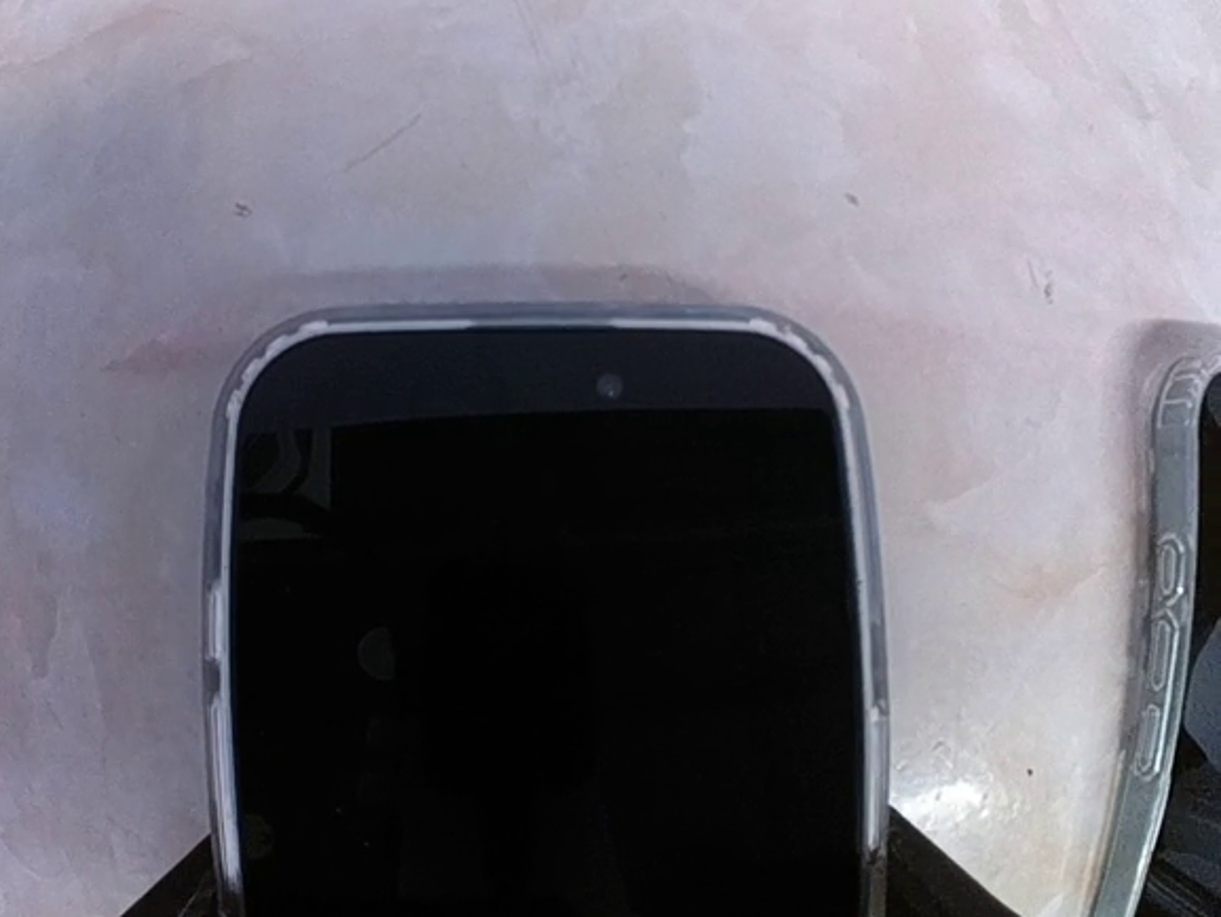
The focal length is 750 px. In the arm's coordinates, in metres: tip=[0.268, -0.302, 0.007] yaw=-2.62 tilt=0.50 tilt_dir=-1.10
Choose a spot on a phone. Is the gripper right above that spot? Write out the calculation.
Phone: pixel (548, 721)
Going straight down, the gripper lands at: (556, 844)
Gap right in the image ≈ -0.001 m
Gap up in the image ≈ 0.022 m
Image right, in the arm's axes = (cos(yaw), sin(yaw)) = (cos(-2.62), sin(-2.62)) = (-0.867, -0.498)
Image up, in the arm's axes = (-sin(yaw), cos(yaw)) = (0.498, -0.867)
Move = gap right * image right + gap up * image up = -0.001 * (-0.867, -0.498) + 0.022 * (0.498, -0.867) = (0.012, -0.019) m
Goal = tip + move = (0.268, -0.302) + (0.012, -0.019) = (0.280, -0.321) m
Distance to move = sqrt(0.012^2 + (-0.019)^2) = 0.022 m
Lined up (within 0.02 m)? 0.022 >= 0.02, so no
